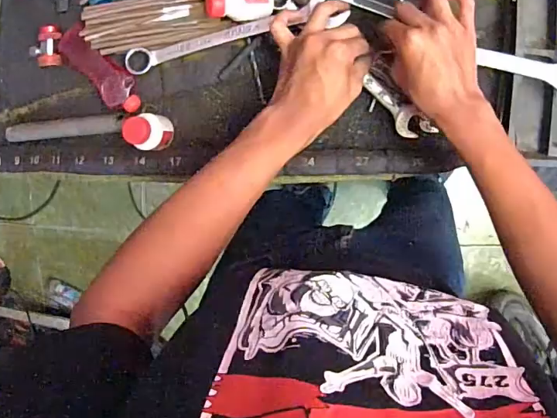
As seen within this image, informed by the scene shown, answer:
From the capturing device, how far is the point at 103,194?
133.5 cm

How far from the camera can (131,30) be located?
491 millimetres

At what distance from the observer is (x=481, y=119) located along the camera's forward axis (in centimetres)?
40.6

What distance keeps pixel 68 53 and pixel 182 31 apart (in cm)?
14.5

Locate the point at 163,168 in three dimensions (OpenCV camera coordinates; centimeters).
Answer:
(-13.3, -4.6, 54.1)

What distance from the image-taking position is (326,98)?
443mm

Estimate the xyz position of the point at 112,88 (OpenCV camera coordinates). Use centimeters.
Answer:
(-19.2, -13.4, 51.0)

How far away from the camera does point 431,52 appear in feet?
1.314

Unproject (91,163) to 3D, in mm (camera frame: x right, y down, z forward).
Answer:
(-226, -52, 542)

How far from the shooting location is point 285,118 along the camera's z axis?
17.48 inches

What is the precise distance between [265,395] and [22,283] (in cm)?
146.2

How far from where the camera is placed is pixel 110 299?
354 mm

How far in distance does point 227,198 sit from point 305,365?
0.671ft

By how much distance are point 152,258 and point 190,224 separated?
0.045 m

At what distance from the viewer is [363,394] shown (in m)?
0.232

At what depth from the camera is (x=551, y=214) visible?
35.3 centimetres
